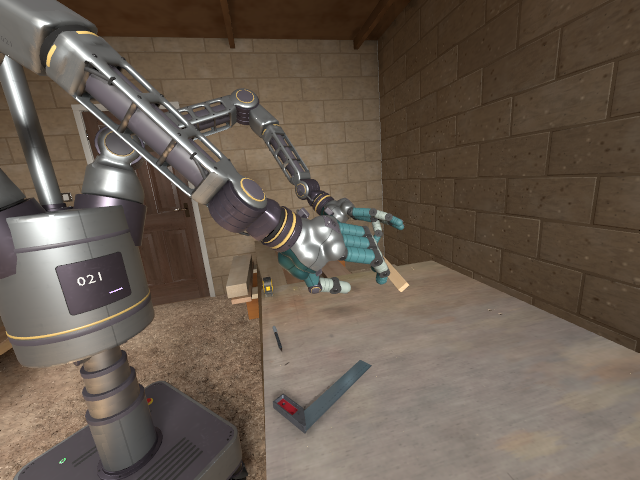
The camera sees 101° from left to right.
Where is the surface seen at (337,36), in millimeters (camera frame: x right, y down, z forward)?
(179, -2080, 2725)

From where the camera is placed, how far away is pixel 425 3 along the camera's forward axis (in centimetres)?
208.1

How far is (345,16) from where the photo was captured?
7.852 ft

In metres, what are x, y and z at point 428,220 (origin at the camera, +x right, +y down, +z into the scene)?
(0.983, -0.177, 2.416)

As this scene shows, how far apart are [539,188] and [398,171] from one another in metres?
1.502

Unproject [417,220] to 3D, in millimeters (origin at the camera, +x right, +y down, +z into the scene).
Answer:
(946, -189, 2588)

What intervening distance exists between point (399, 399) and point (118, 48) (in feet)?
11.187

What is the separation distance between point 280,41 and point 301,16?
41.8cm

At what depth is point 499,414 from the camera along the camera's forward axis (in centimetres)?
50.2

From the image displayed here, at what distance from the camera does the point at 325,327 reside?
33.18 inches

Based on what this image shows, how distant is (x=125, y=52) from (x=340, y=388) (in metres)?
3.288

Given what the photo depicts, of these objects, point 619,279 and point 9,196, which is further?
point 619,279

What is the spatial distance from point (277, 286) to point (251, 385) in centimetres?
87.3

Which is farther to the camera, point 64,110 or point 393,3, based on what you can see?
point 64,110

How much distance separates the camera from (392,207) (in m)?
3.049

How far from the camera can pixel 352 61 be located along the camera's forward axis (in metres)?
2.868

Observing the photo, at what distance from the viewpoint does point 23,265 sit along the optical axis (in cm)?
65.9

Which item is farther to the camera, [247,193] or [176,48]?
[176,48]

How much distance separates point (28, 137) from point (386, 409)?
45.40 inches

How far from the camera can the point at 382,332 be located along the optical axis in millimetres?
790

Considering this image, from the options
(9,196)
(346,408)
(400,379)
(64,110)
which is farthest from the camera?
(64,110)

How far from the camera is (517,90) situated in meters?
1.465

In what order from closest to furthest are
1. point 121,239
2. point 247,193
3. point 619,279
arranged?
point 247,193, point 121,239, point 619,279
